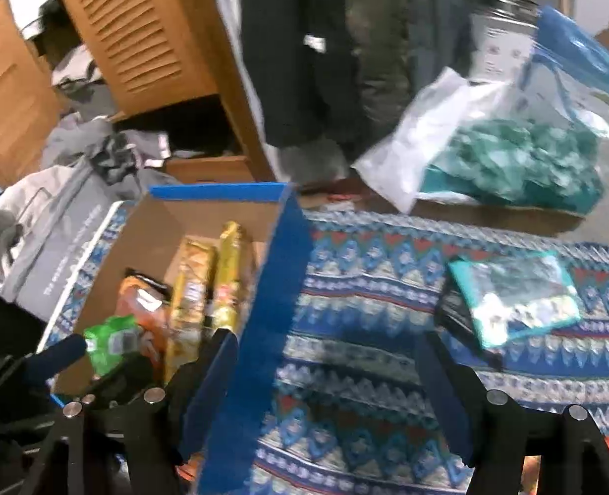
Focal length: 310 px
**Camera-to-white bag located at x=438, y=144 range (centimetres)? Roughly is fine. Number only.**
42

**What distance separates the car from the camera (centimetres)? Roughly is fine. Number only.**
not in the image

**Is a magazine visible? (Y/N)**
N

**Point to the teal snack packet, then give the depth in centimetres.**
x=517, y=299, 24 cm

